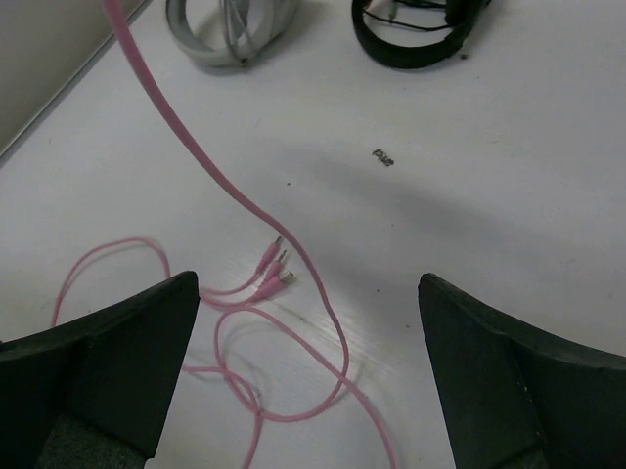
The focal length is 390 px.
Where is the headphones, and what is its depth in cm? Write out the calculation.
Location: (460, 20)
Edge pixels: (356, 34), (468, 34)
Size in pixels = 468 − 356 = 112 px
Physical size ≈ 13.2 cm
Distance = focal length × physical size / size in pixels = 390 × 13.2 / 112 = 46.0 cm
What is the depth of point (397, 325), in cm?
34.4
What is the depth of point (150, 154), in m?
0.517
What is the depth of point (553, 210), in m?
0.354
